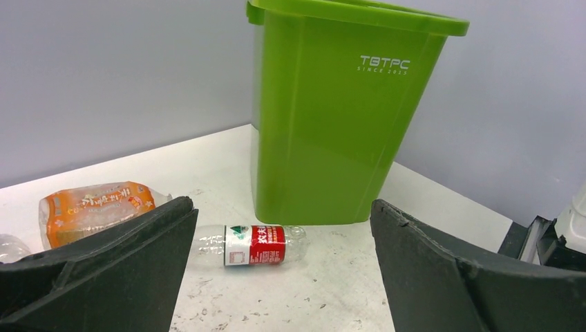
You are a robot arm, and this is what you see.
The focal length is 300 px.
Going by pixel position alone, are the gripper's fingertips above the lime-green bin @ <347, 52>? No.
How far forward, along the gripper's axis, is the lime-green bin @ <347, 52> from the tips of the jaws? Roughly 0.285m ahead of the tips.
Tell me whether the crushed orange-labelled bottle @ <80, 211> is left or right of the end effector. Looks like left.
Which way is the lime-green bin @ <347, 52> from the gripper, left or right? The lime-green bin @ <347, 52>? right.
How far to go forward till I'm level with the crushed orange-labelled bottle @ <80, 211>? The crushed orange-labelled bottle @ <80, 211> is 0.144m ahead.
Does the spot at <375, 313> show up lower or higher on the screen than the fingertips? In the picture, the spot at <375, 313> appears lower than the fingertips.
